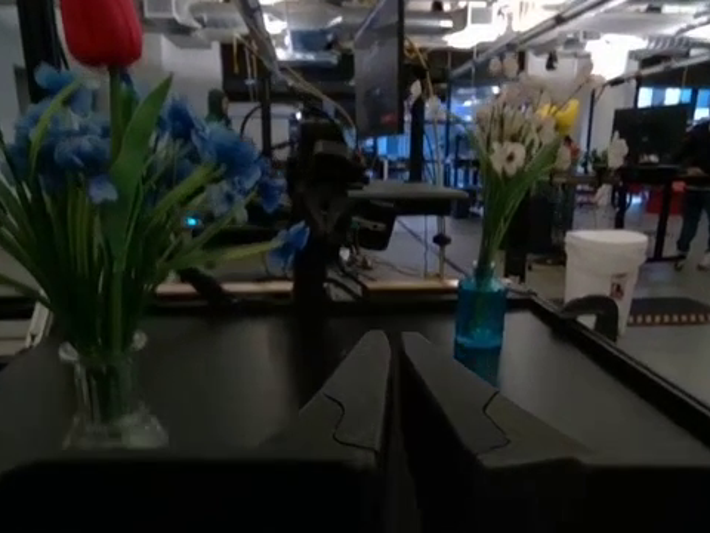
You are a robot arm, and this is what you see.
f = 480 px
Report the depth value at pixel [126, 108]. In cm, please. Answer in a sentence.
It's 23.8 cm away.
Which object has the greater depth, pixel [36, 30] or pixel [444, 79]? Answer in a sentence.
Pixel [444, 79] lies farther out.
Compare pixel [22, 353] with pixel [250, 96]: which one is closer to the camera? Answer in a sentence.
Pixel [22, 353] is closest.
